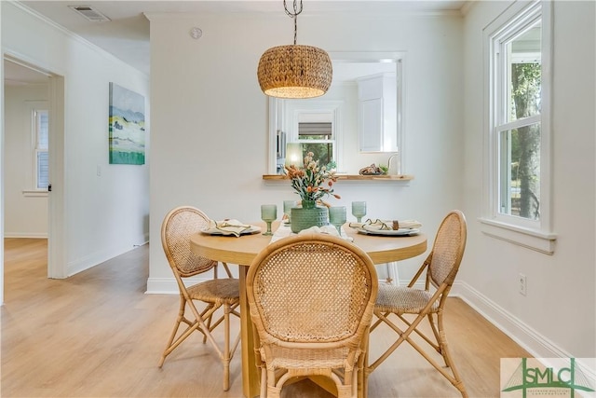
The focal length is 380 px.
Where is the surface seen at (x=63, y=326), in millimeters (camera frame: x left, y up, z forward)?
(1563, -851, 2559)

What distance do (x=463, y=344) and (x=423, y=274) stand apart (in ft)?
3.87

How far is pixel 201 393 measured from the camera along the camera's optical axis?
1.77 metres

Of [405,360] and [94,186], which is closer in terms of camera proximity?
[405,360]

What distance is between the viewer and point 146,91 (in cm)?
561

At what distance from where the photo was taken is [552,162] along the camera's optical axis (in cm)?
202

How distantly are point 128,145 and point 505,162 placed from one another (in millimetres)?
4353

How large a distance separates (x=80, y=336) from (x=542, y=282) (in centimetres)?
276

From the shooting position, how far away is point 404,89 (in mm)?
3297

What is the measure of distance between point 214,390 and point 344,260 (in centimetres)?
109

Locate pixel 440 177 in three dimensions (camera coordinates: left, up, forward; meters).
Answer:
(-1.24, 0.19, 3.32)

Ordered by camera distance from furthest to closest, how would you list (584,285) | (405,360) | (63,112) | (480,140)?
(63,112) → (480,140) → (405,360) → (584,285)

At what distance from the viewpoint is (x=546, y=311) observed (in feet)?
6.85

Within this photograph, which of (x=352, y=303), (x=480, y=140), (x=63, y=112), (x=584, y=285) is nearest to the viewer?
(x=352, y=303)

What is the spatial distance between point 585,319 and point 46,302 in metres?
3.58

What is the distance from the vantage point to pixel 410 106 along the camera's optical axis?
10.8 feet

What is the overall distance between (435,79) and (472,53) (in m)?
0.34

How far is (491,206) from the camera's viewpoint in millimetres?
2828

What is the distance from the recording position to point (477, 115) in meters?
3.02

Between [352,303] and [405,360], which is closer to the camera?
[352,303]

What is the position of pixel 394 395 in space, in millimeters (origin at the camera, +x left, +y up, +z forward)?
(-443, -903, 1763)

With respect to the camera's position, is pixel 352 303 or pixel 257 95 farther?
pixel 257 95

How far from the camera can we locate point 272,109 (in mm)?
3328
